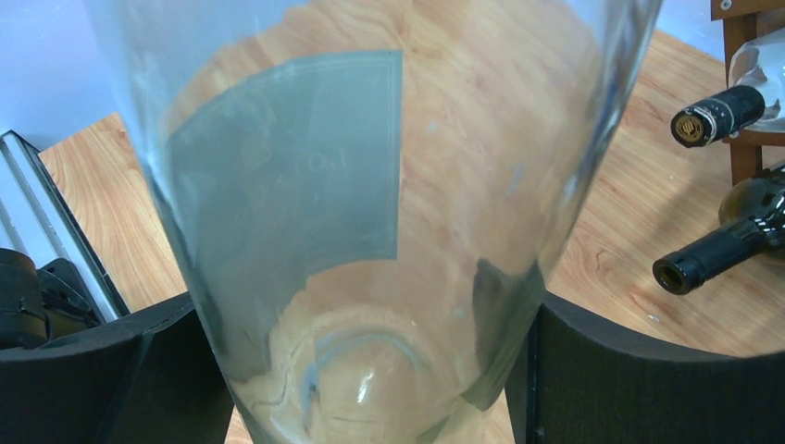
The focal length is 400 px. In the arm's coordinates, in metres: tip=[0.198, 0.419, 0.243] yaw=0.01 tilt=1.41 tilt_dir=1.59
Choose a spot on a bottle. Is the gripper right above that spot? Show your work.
Bottle: at (748, 235)
Going straight down, the gripper lands at: (390, 377)
Offset right in the image ≈ 0.267 m
Offset up in the image ≈ 0.081 m
Image right, in the arm's axes = (cos(yaw), sin(yaw)) = (cos(0.01), sin(0.01)) = (1.000, 0.010)
Image up, in the arm's axes = (-sin(yaw), cos(yaw)) = (-0.010, 1.000)
Move = offset right × image right + offset up × image up = 0.267 × (1.000, 0.010) + 0.081 × (-0.010, 1.000) = (0.266, 0.084) m
Goal = tip + move = (0.198, 0.419) + (0.266, 0.084) = (0.464, 0.503) m
Distance to move = √(0.266² + 0.084²) = 0.279 m
Lined up (within 0.02 m)? 0.279 ≥ 0.02, so no
